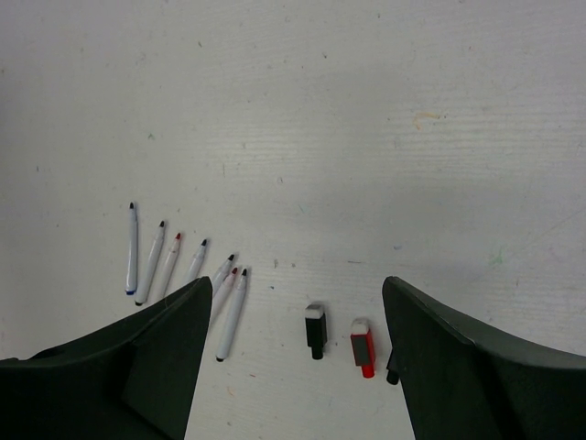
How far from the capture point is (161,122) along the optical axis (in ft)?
1.012

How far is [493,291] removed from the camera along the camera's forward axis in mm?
229

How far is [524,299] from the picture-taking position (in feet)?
0.730

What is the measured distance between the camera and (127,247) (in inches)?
13.40

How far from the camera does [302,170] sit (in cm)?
26.6

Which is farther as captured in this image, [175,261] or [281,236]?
[175,261]

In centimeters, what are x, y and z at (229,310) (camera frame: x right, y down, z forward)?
(-5.9, 7.1, 30.2)

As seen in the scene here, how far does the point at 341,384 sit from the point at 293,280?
8.8 cm

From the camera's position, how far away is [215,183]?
11.65 inches

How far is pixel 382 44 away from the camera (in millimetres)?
235

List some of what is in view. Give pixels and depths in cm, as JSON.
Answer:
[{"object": "red cap", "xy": [363, 347], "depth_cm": 25.4}, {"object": "black cap", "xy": [314, 331], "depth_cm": 26.8}]

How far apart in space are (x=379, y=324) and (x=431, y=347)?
16.8 cm

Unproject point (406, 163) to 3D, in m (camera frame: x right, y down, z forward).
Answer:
(0.071, -0.041, 0.239)

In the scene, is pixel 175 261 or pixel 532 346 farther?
pixel 175 261

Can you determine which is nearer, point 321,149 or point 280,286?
point 321,149

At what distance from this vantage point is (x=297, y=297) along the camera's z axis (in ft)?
0.921

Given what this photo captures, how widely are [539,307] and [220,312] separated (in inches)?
9.24

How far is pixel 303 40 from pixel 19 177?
0.346 metres
